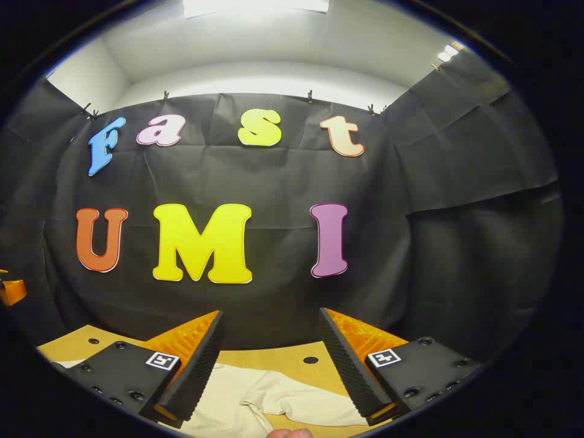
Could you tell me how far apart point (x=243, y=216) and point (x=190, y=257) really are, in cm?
roughly 25.6 cm
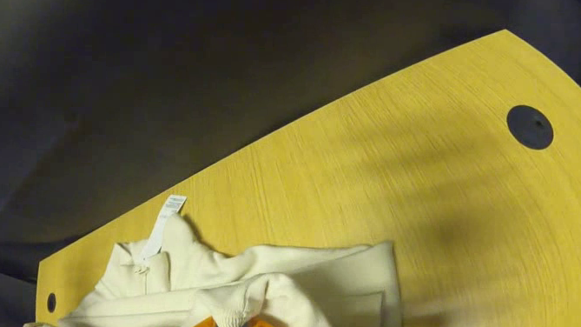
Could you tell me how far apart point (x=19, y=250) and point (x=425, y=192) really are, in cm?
roughly 84.2 cm
